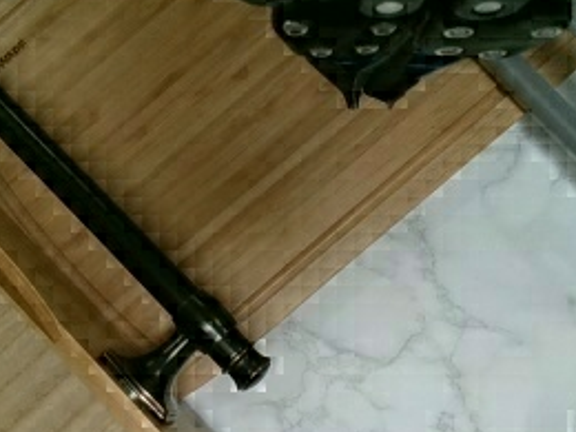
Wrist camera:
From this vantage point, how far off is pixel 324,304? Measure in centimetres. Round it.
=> 45
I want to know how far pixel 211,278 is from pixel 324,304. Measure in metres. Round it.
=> 0.08
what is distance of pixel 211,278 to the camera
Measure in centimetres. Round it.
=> 44
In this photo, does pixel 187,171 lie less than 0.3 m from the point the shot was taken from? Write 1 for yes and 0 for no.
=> 0
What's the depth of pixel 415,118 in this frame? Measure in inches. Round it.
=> 18
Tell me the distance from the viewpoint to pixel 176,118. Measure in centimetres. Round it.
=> 46
